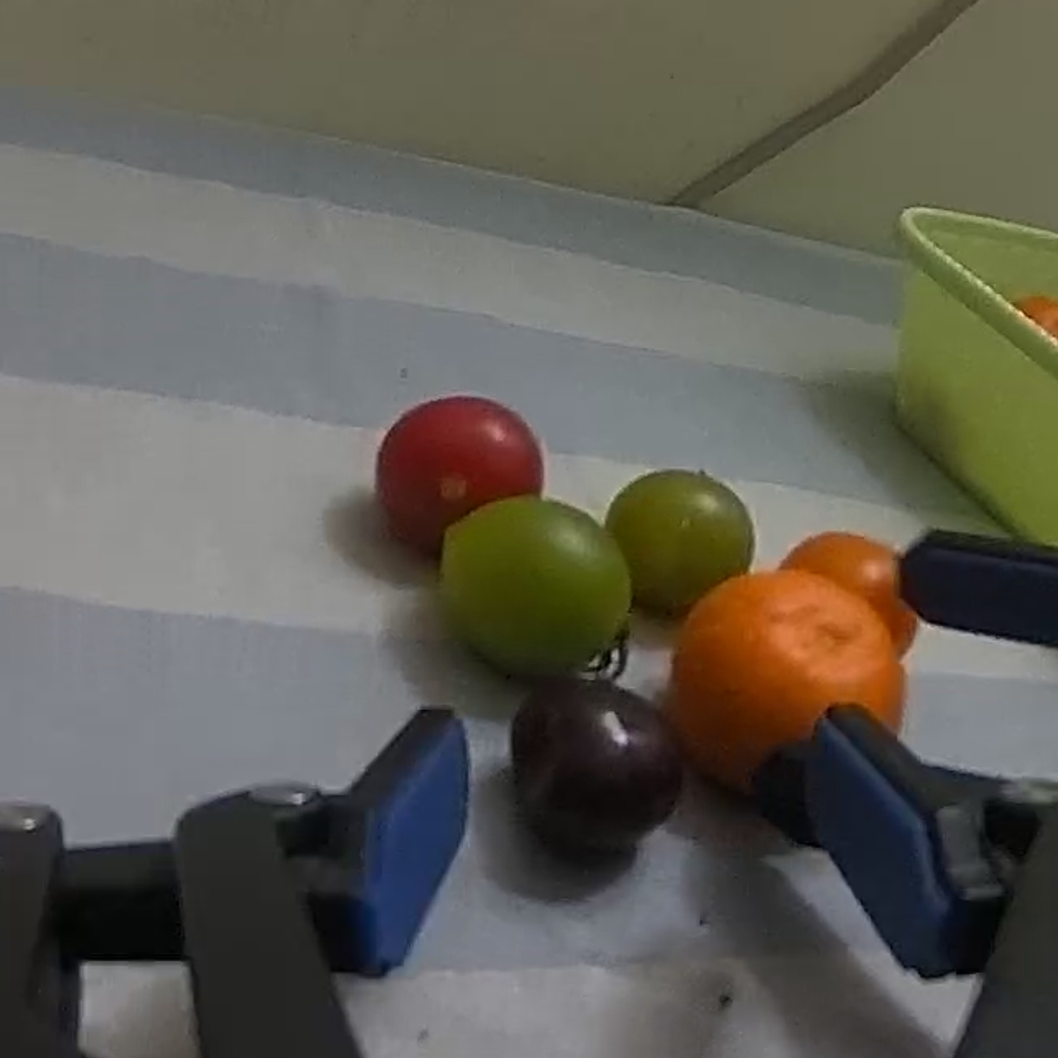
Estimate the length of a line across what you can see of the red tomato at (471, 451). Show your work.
Actual size ≈ 2.9 cm
Edges: (382, 505), (522, 422)
Size in pixels = √((522 − 382)² + (505 − 422)²) = 163 px
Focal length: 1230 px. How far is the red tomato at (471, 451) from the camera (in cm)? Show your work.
Distance from the camera = focal length × actual size / size in pixels = 1230 × 2.9 / 163 = 21.9 cm
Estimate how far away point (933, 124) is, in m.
0.488
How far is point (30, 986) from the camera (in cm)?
7.1
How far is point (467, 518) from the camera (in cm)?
19.9
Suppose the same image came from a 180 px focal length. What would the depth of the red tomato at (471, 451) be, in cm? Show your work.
Distance from the camera = focal length × actual size / size in pixels = 180 × 2.9 / 163 = 3.2 cm
